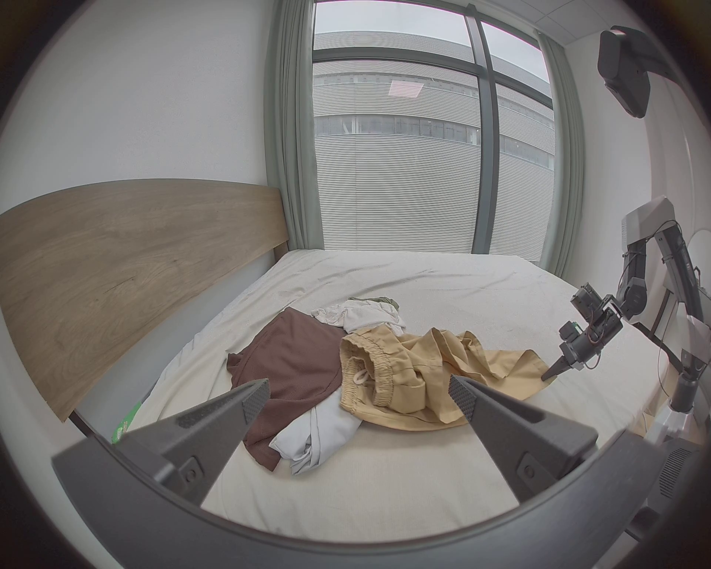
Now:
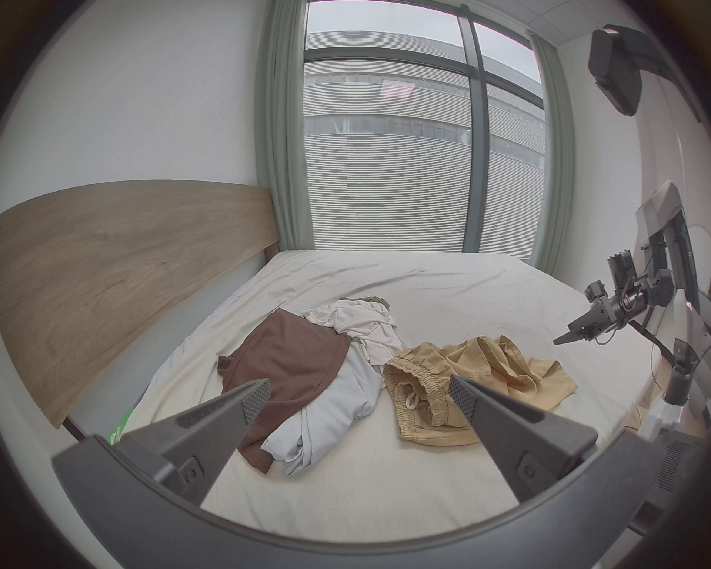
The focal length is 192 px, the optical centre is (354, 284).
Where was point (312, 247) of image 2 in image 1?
[322, 247]
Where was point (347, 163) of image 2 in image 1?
[357, 163]
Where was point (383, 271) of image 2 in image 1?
[392, 272]
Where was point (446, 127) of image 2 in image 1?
[455, 127]
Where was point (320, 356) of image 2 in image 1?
[330, 356]
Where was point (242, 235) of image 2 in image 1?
[252, 234]
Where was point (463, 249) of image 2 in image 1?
[473, 250]
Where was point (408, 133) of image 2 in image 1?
[417, 133]
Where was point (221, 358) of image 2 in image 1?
[231, 355]
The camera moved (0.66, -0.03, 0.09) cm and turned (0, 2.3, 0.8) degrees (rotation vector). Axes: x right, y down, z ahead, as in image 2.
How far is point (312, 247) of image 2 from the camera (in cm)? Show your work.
Match in image 1: (322, 247)
Lens distortion: small
Without the rotation = (322, 247) rotated by (0, -2.3, -0.8) degrees = (314, 247)
Parallax in x = 314 - 312 = 2 px, too small to triangulate
Depth ≈ 143.5 cm
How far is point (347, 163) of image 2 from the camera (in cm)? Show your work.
Match in image 1: (357, 163)
Lens distortion: too large to triangulate
Depth ≈ 129.7 cm
